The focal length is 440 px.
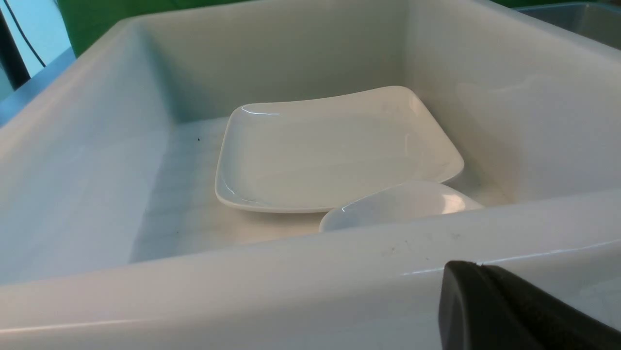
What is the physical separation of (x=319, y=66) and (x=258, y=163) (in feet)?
0.595

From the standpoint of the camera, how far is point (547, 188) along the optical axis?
0.332 metres

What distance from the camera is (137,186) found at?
16.83 inches

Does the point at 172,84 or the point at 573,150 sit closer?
the point at 573,150

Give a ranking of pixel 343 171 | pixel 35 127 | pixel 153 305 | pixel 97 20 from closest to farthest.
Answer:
pixel 153 305 → pixel 35 127 → pixel 343 171 → pixel 97 20

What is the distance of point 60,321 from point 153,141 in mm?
390

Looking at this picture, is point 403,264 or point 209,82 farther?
point 209,82

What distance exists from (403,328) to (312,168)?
0.323 m

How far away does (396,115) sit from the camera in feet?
1.774

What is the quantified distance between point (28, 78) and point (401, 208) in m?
1.023

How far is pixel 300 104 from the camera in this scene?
594 millimetres

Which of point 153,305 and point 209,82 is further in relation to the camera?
point 209,82

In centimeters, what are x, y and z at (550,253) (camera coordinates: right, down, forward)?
(7.7, 2.3, 14.3)

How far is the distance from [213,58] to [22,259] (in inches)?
14.99

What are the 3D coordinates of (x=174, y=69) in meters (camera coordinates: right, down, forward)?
(-0.178, -0.143, 0.568)

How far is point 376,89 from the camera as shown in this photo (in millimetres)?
590

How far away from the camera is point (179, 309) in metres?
0.136

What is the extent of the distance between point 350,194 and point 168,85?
30.7cm

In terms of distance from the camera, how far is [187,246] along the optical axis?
0.377 meters

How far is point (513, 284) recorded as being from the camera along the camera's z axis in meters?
0.101

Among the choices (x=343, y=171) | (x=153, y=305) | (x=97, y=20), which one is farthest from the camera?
(x=97, y=20)

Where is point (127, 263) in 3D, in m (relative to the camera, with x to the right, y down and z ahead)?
(-0.154, 0.069, 0.368)

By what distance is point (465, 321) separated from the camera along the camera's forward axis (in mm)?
88
